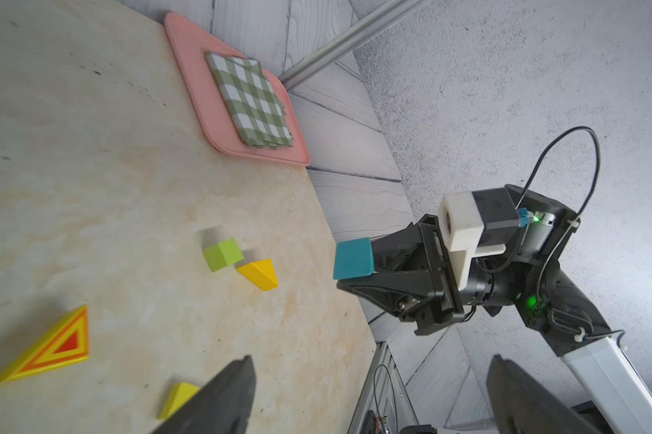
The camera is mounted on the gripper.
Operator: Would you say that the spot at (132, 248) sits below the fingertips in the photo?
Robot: No
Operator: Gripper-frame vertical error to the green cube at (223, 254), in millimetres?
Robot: 98mm down
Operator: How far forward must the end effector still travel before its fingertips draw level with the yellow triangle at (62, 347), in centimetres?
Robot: 6.5cm
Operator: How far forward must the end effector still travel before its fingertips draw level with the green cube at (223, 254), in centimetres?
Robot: 21.2cm
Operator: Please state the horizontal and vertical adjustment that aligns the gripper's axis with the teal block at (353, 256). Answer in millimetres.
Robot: 8mm left, then 31mm down
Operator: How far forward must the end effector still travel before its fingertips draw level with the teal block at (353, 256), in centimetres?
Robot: 11.2cm
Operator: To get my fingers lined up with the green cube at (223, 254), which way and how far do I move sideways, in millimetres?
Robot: 176mm left
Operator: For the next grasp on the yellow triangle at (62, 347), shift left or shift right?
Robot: Left
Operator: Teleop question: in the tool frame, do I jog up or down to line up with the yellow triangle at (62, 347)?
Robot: Down
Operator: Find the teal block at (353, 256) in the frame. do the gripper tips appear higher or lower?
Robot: Lower
